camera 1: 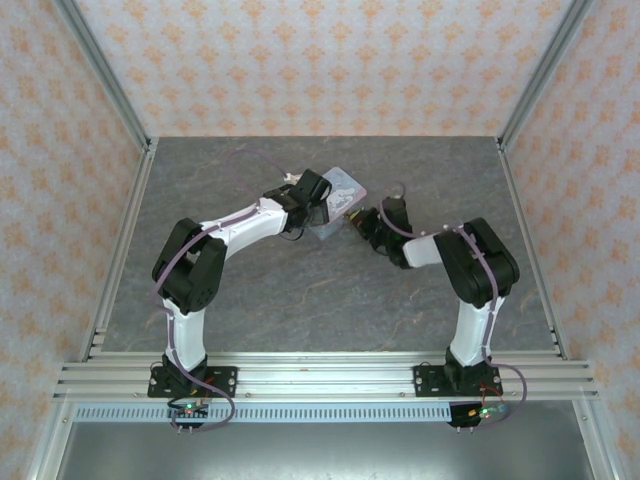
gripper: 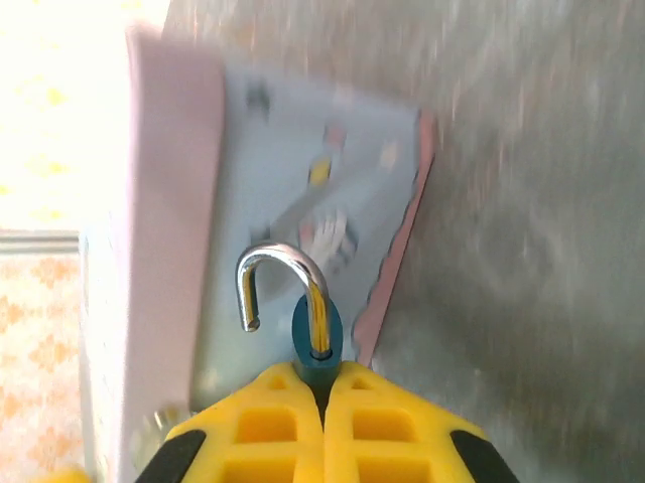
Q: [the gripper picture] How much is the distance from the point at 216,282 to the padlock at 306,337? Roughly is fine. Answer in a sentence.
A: My estimate is 2 centimeters.
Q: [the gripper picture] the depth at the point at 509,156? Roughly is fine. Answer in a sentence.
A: It's 9 centimeters away.
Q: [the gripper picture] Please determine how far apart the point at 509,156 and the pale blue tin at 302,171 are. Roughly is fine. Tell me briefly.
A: About 5 centimeters apart.
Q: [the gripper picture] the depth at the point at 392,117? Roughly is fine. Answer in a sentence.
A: The point at 392,117 sits about 10 centimeters away.
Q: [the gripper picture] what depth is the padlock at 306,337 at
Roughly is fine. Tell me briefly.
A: 9 centimeters or so.
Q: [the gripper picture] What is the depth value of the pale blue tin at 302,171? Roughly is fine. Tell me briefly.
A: Approximately 9 centimeters.
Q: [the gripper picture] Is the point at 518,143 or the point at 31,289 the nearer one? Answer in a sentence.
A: It's the point at 518,143.
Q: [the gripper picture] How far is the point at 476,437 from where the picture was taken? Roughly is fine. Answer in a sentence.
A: It's about 6 centimeters away.
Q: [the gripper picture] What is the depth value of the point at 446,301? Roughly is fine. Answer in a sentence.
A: I'd estimate 10 centimeters.
